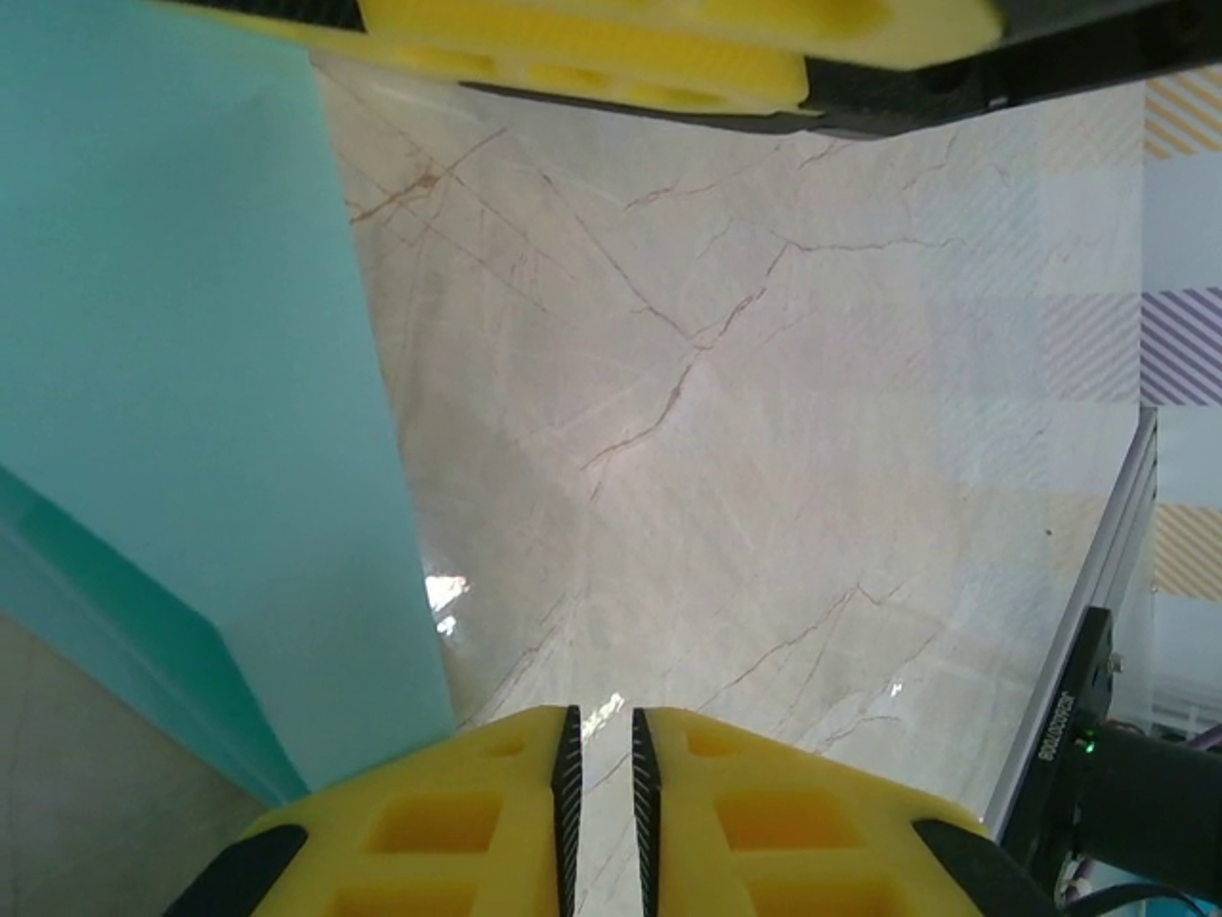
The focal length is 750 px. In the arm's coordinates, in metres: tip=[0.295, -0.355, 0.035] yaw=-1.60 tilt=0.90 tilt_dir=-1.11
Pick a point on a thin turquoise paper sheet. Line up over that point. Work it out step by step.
Thin turquoise paper sheet: at (197, 419)
Going straight down, the gripper lands at: (517, 710)
Error right in the image ≈ -0.040 m
Error up in the image ≈ 0.041 m
Image right, in the arm's axes = (cos(yaw), sin(yaw)) = (cos(-1.60), sin(-1.60)) = (-0.029, -1.000)
Image up, in the arm's axes = (-sin(yaw), cos(yaw)) = (1.000, -0.029)
Move = error right * image right + error up * image up = -0.040 * (-0.029, -1.000) + 0.041 * (1.000, -0.029) = (0.042, 0.039) m
Target = tip + move = (0.295, -0.355) + (0.042, 0.039) = (0.337, -0.316) m
Distance to move = sqrt(0.042^2 + 0.039^2) = 0.057 m
Lined up to begin with (within 0.02 m)? 0.057 >= 0.02, so no
